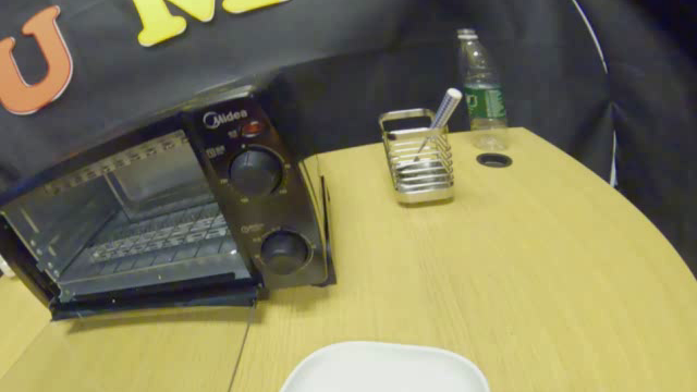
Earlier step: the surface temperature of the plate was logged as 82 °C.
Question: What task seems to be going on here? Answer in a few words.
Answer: Probably using the toaster oven

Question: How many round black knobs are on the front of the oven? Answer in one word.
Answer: Two

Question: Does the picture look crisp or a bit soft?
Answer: A bit soft

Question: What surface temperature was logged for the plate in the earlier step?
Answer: The plate's surface temperature was logged as 82 °C.

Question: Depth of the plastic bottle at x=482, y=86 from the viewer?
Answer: 49.0 cm.

